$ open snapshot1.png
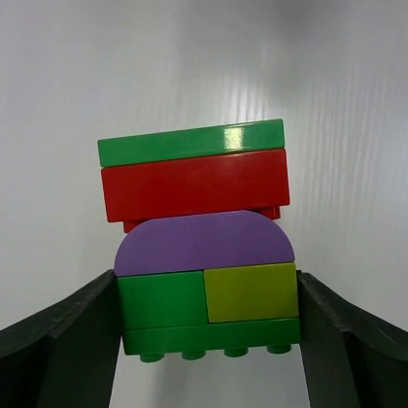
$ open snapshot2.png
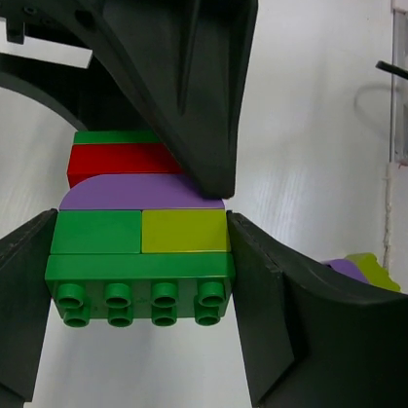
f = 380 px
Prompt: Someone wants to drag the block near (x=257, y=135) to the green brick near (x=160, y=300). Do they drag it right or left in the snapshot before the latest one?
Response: left

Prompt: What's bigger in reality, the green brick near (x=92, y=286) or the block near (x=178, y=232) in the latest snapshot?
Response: green brick

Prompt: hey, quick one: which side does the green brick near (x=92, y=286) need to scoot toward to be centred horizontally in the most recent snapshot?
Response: right

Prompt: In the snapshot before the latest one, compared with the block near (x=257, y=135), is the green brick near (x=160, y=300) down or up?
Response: down

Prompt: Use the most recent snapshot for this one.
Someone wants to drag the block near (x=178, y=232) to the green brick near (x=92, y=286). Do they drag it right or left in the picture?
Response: left

